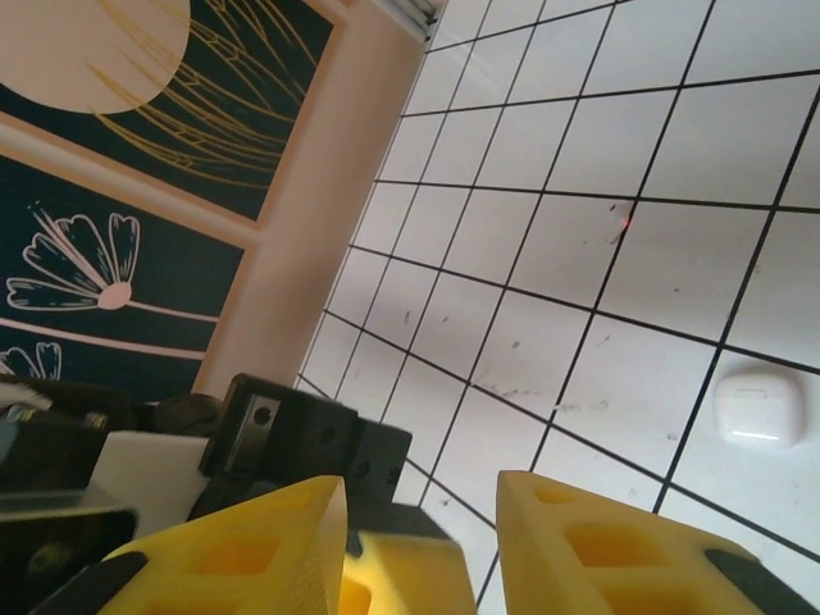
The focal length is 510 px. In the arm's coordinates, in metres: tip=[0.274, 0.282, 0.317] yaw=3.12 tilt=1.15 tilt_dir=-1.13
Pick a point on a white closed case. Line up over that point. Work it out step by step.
White closed case: at (759, 406)
Where the gripper would land: (809, 550)
Error right in the picture ≈ 0.002 m
Error up in the picture ≈ 0.079 m
Picture right, in the arm's axes = (cos(yaw), sin(yaw)) = (cos(3.12), sin(3.12)) = (-1.000, 0.022)
Picture up, in the arm's axes = (-sin(yaw), cos(yaw)) = (-0.022, -1.000)
Move = error right × picture right + error up × picture up = 0.002 × (-1.000, 0.022) + 0.079 × (-0.022, -1.000) = (-0.004, -0.079) m
New position = tip + move = (0.274, 0.282) + (-0.004, -0.079) = (0.270, 0.203) m
Distance to move = √((-0.004)² + (-0.079)²) = 0.079 m
Lined up to begin with (within 0.02 m)? 0.079 ≥ 0.02, so no
